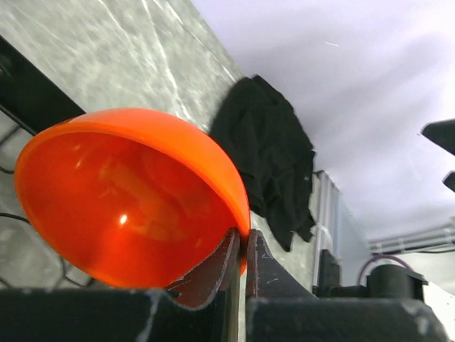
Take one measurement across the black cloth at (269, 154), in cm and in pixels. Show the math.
Physical span ≈ 25.4 cm
Opposite edges: (232, 87), (310, 228)
Span in pixels = √((310 - 232)² + (228 - 87)²) = 161 px
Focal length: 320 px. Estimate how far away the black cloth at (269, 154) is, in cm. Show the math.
Depth = focal length · physical span / span in pixels = 320 · 25.4 / 161 = 50.5 cm
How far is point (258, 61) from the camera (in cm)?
53.5
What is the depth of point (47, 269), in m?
0.21
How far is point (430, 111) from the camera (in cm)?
55.3
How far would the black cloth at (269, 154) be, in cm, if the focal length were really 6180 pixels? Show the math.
Depth = focal length · physical span / span in pixels = 6180 · 25.4 / 161 = 975.0 cm
